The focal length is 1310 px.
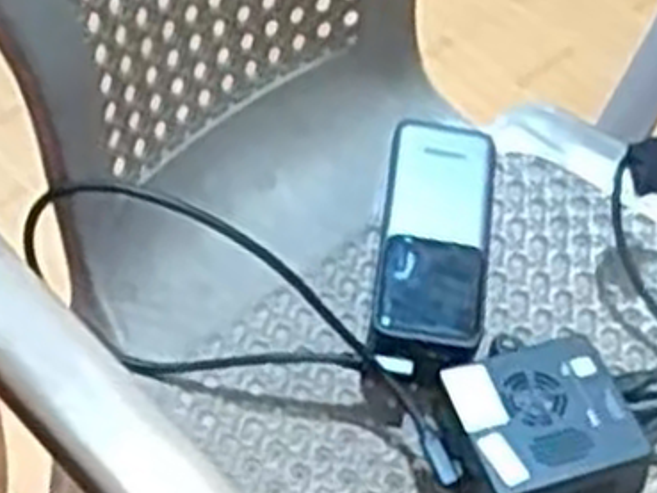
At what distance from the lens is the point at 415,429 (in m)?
0.64

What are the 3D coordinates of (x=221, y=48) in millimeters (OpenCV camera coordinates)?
(-53, -98, 657)

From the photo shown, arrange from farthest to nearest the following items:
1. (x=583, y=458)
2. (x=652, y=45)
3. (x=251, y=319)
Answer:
(x=652, y=45)
(x=251, y=319)
(x=583, y=458)

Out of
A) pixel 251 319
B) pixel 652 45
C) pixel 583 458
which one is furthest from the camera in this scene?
pixel 652 45

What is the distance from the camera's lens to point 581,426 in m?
0.58

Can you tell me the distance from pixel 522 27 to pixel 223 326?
708 mm

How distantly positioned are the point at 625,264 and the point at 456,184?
0.347 ft

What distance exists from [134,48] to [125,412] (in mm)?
247

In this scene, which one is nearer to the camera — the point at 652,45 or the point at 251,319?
the point at 251,319

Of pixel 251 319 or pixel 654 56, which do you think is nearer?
pixel 251 319

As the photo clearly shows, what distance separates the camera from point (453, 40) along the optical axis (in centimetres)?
124.8

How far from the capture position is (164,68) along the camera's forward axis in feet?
2.06

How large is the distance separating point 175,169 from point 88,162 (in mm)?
122

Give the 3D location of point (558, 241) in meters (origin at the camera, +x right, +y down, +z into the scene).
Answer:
(0.125, -0.003, 0.714)

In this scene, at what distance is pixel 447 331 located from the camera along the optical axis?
0.62 meters

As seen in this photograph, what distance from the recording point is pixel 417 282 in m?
0.63

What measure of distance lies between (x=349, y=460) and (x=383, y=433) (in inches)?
0.95

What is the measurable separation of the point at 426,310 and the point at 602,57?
684 mm

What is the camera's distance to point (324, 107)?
2.365 ft

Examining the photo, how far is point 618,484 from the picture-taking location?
0.59 metres

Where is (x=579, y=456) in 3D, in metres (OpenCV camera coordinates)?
(0.110, 0.092, 0.576)

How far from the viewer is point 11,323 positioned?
412 mm
